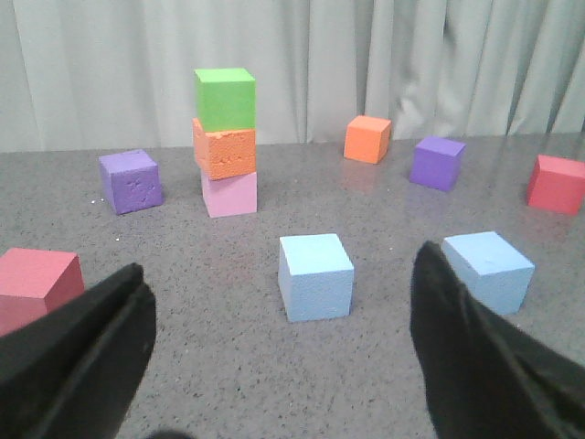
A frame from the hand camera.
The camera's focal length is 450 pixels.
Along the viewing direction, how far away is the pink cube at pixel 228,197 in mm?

571 mm or so.

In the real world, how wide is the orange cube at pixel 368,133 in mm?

76 mm

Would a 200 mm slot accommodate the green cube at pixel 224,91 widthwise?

Yes.

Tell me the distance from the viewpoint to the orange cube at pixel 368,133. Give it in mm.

Around 730 mm.

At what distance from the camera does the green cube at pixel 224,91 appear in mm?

The camera is 501 mm from the green cube at pixel 224,91.

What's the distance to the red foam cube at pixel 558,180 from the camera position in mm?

Approximately 618 mm.

